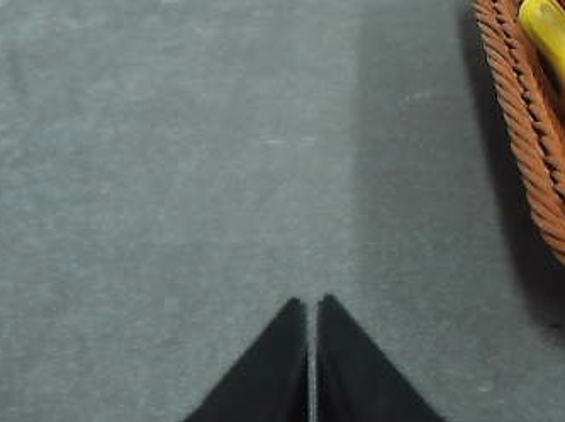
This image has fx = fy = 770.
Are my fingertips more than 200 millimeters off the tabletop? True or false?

False

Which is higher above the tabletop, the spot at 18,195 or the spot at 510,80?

The spot at 510,80

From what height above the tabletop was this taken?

About 205 millimeters

